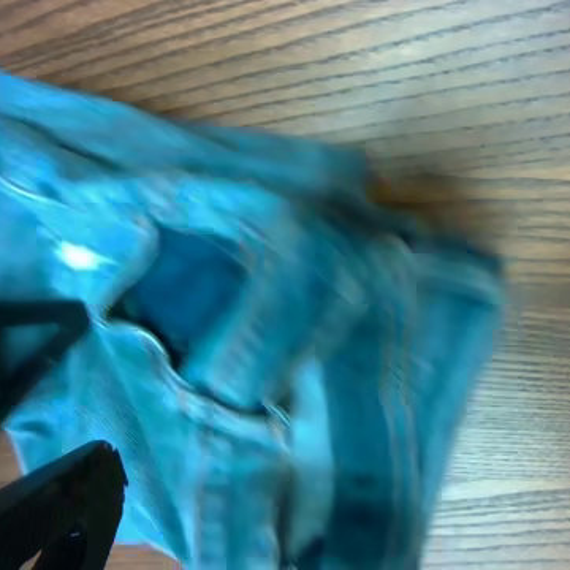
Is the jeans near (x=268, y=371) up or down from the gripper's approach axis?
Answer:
Shift down.
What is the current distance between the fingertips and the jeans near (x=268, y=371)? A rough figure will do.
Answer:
That's about 15 cm.
